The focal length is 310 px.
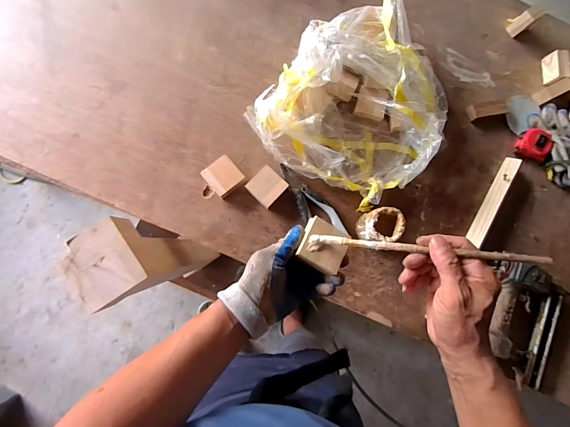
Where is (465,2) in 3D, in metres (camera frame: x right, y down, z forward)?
(0.418, -0.488, 0.682)

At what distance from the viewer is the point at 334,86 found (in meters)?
0.59

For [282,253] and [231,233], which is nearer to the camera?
[282,253]

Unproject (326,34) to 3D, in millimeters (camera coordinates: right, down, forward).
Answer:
(76, -327, 551)

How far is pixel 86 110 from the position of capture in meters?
0.62

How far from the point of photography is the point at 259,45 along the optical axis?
65.6cm

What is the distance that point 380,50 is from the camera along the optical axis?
563 millimetres

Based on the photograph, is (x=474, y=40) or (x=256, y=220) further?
(x=474, y=40)

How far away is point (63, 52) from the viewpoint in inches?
24.95

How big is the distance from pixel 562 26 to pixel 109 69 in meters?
1.00

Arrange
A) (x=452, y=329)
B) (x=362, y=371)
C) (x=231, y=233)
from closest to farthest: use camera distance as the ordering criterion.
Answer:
(x=452, y=329) < (x=231, y=233) < (x=362, y=371)

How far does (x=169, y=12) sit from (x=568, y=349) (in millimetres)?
1071

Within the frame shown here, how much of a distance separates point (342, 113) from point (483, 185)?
0.34m

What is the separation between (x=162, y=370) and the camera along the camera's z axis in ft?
1.08

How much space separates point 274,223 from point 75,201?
1136 millimetres

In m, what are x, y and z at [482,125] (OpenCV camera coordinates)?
(0.443, -0.198, 0.671)

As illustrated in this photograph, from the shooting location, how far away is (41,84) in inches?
24.44

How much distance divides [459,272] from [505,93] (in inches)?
22.50

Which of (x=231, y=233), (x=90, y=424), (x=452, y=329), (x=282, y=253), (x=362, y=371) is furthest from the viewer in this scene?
(x=362, y=371)

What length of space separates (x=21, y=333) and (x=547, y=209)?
175.7 centimetres

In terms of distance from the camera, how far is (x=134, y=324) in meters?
1.28

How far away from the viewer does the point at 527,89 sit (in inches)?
26.61
